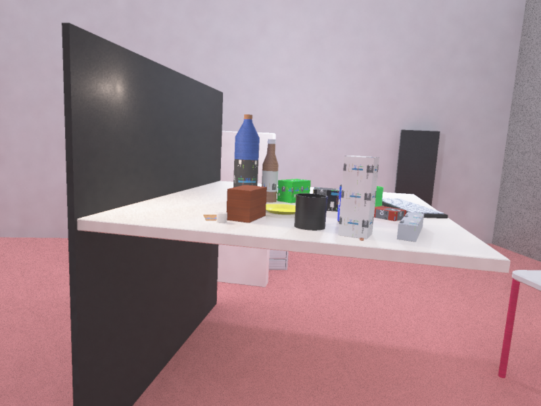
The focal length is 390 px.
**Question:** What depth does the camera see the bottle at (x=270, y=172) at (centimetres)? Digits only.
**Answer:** 140.5

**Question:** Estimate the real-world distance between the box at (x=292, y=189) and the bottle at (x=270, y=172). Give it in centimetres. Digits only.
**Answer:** 10.2

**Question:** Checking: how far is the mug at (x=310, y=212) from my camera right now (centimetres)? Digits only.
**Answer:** 97.9

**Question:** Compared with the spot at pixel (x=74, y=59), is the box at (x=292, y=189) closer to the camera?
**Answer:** No

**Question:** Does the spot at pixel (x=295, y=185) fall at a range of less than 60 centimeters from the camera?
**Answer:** No

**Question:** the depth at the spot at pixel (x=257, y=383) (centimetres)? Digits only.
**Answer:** 150.3

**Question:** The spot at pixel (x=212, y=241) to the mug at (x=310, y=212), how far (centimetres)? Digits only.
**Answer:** 25.8

